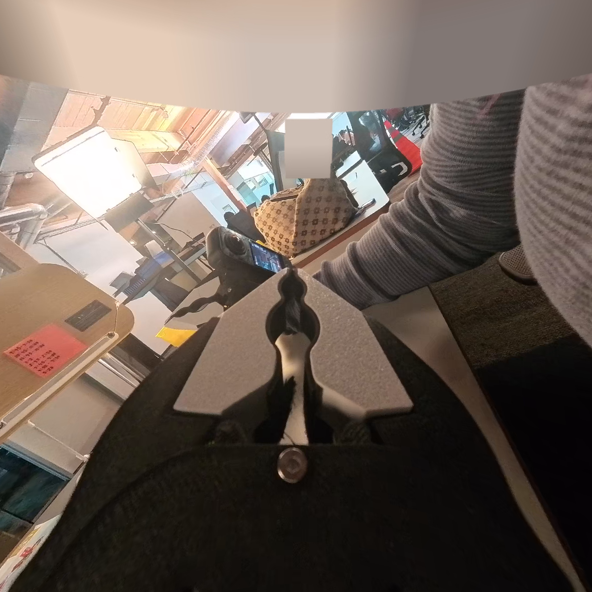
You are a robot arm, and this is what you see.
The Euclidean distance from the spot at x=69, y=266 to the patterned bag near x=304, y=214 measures 5.51 metres.
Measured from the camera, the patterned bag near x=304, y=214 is 0.62 metres away.
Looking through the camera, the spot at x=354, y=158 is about 2.04 metres away.
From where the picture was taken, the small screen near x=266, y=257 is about 0.28 metres away.
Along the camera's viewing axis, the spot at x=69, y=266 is 4.38 metres out.
